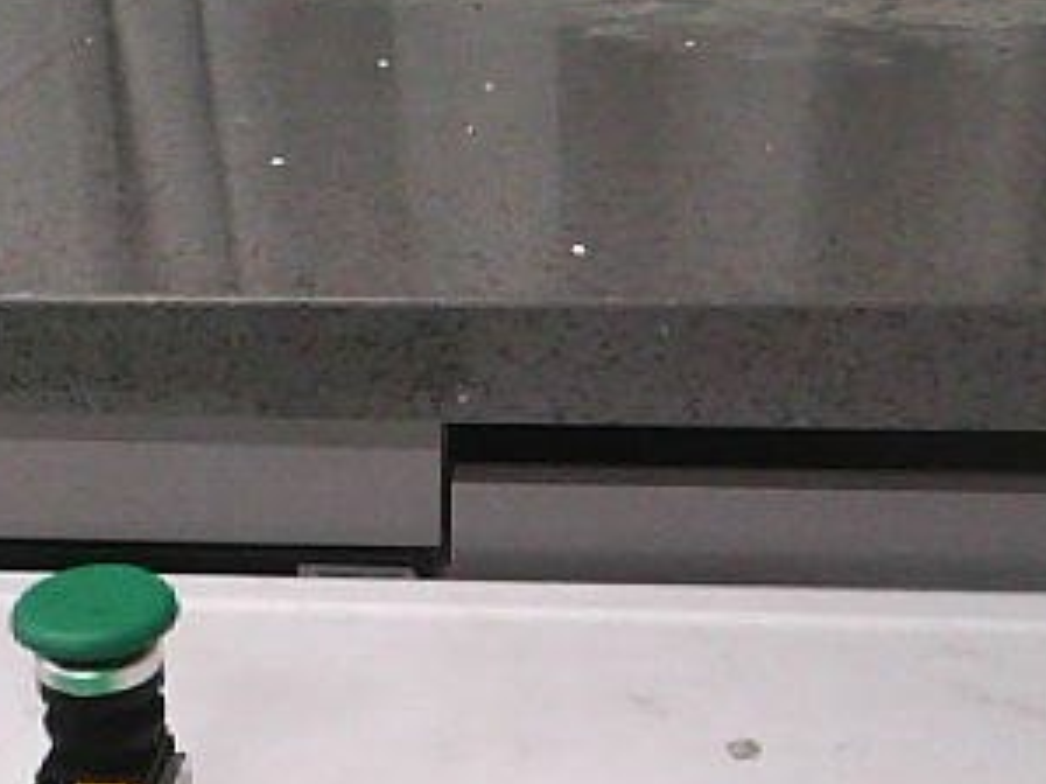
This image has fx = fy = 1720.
### How wide do my fingers need to spread to hold the green button? Use cm. Number only.
3.6

### Give the depth of the green button relative to the camera. Use cm. Number only.
38.5

